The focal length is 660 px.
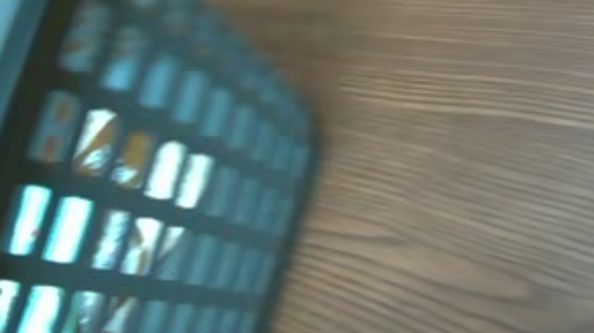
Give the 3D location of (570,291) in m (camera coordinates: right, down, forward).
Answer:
(0.139, 0.065, 0.358)

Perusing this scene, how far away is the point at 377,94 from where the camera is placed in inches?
17.58

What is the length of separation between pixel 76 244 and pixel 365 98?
0.809 ft

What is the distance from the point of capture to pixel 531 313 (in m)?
0.364

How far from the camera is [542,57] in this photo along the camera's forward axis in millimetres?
398

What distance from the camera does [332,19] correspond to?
48.0cm

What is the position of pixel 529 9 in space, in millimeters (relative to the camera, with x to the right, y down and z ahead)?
(135, -92, 409)

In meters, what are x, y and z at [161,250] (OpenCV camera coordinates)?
(-0.065, 0.040, 0.309)

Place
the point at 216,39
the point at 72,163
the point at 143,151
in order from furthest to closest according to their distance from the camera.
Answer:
1. the point at 216,39
2. the point at 143,151
3. the point at 72,163

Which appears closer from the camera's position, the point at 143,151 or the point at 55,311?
the point at 55,311

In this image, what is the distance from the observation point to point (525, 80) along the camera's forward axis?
399 millimetres

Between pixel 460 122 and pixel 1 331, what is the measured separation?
0.288 metres

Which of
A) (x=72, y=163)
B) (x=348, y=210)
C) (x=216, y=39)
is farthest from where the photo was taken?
(x=348, y=210)

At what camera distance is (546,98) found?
0.391 metres

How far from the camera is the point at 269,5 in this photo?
514 mm

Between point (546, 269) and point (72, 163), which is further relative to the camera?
point (546, 269)

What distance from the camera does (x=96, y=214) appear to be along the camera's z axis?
10.40 inches

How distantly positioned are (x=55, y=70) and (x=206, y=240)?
0.143 metres

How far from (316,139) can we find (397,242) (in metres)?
0.084

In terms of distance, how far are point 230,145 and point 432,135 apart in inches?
5.52

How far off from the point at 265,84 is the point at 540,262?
0.573ft

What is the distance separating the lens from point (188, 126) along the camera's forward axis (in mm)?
307

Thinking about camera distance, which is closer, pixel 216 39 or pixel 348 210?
pixel 216 39
